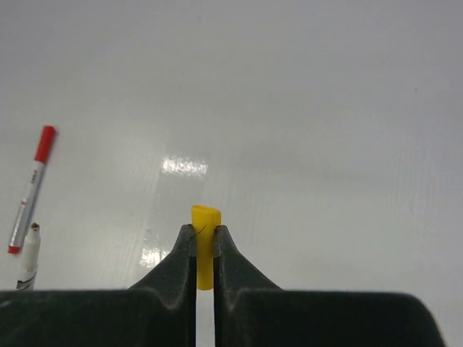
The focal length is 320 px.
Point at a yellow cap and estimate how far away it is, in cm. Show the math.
Pixel: (205, 218)
Edge pixels: (206, 207), (206, 289)
Apparent size = 289 - 207 = 82 px
Physical size ~ 3.5 cm
Depth = focal length * physical size / apparent size = 320 * 3.5 / 82 = 13.7 cm
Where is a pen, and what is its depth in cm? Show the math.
Pixel: (23, 219)
Edge pixels: (13, 254), (50, 125)
Apparent size = sqrt((50 - 13)**2 + (254 - 125)**2) = 134 px
Physical size ~ 14.3 cm
Depth = focal length * physical size / apparent size = 320 * 14.3 / 134 = 34.1 cm
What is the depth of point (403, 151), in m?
0.28
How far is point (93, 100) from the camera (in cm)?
35.7
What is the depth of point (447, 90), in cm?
28.6
